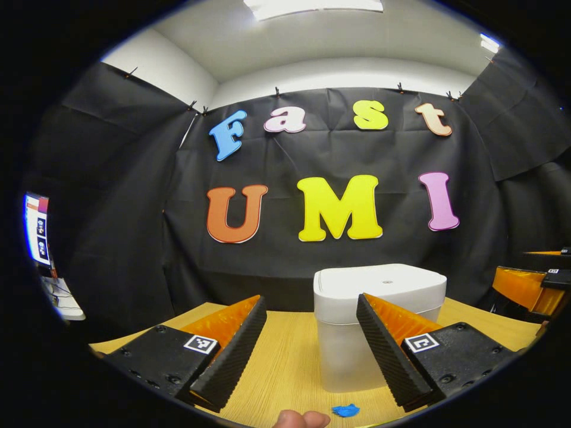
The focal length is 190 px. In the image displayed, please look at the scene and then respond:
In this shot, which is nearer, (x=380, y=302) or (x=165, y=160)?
(x=380, y=302)

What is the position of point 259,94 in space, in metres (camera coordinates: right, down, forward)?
(-0.216, -0.926, 1.064)

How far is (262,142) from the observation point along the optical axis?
0.87m

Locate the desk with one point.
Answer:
(288, 362)

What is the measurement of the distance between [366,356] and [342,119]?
100.0 centimetres

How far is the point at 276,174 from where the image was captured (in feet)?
2.68

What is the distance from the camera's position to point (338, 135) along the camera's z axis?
0.79 m

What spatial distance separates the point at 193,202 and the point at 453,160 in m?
1.27

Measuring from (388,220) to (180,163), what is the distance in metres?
1.08

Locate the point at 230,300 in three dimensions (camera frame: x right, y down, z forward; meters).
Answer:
(-0.258, 0.428, 0.742)

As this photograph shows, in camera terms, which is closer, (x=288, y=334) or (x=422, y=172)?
(x=288, y=334)

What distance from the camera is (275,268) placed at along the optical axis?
72.4cm

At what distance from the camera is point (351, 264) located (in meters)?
0.68

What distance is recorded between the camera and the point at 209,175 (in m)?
0.89

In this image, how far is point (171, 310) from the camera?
72.0cm

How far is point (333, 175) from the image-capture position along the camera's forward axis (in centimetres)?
75.7

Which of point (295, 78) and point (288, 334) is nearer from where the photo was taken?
point (288, 334)

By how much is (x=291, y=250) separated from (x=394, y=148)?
69.4cm
